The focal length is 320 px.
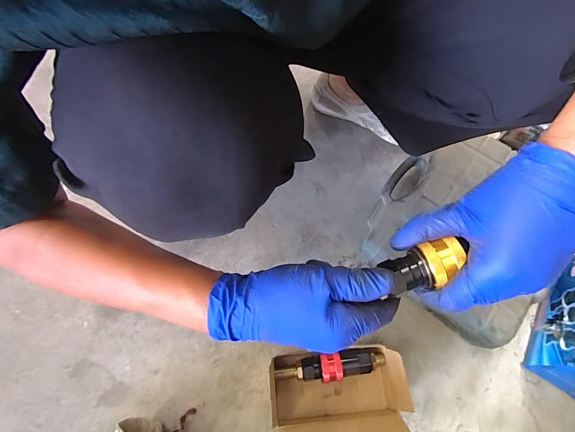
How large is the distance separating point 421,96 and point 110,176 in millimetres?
340

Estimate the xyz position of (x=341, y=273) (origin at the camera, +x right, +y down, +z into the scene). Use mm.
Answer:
(40, 43, 236)

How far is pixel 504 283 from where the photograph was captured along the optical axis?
0.684ft

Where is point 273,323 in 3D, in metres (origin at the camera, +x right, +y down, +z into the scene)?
(-0.010, 0.078, 0.232)

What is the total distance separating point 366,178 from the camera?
0.60m

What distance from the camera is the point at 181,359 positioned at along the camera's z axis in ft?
1.51

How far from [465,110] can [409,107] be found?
9.9 centimetres

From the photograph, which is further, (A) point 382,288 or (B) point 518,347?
(B) point 518,347

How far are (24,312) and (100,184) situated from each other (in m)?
0.46

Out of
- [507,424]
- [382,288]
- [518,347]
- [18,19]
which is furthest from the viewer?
[518,347]

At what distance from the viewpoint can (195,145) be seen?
153mm

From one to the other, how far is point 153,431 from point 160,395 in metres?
0.05

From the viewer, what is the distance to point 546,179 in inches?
7.95

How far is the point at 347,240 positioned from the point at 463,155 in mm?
245

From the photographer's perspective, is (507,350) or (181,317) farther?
(507,350)

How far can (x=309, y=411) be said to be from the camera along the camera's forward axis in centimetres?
43.9

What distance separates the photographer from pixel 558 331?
430 millimetres

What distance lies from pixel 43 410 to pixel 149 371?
0.14 m

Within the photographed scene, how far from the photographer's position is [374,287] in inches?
9.15

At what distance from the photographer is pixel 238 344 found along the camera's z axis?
1.540 feet

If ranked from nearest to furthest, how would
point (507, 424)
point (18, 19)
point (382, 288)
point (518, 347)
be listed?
point (18, 19) < point (382, 288) < point (507, 424) < point (518, 347)

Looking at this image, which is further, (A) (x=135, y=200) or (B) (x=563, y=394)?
(B) (x=563, y=394)

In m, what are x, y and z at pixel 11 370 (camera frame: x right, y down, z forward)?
(-0.383, 0.214, 0.446)
